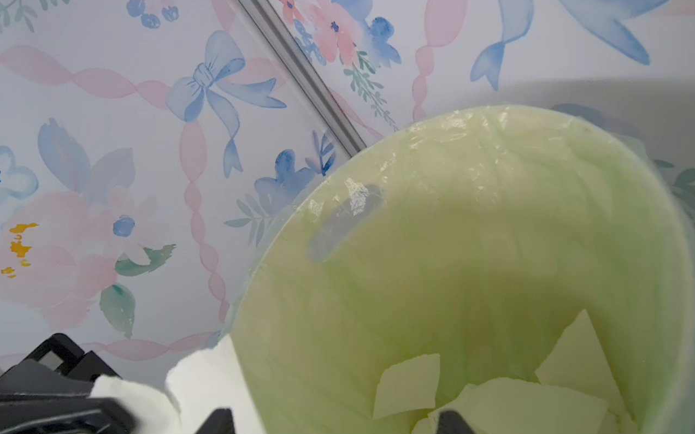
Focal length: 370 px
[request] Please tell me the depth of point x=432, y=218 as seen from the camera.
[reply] 12.8in
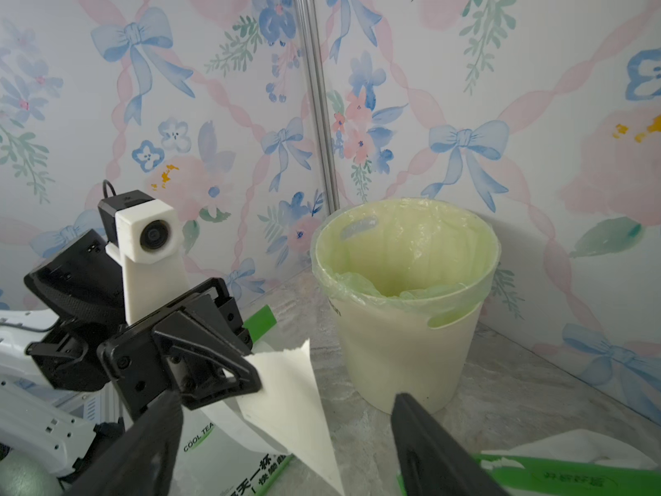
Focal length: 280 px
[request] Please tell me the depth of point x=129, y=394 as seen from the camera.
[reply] 6.5in
